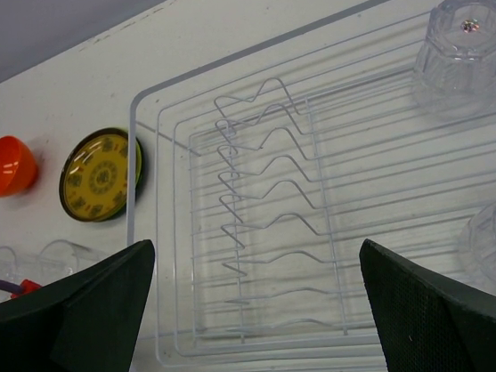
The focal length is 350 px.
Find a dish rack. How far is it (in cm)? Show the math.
Pixel: (310, 156)
Edge pixels: (326, 44), (337, 371)
Span in the image = √((337 - 326)² + (371 - 44)²) = 327 px
Actual span ≈ 38.9 cm
Distance from the camera = focal length · actual span / span in the image = 350 · 38.9 / 327 = 41.6 cm
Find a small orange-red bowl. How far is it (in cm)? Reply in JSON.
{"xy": [7, 170], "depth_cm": 62.3}
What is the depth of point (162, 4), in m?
0.622
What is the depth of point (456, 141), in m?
0.361
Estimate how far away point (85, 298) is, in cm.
9.0
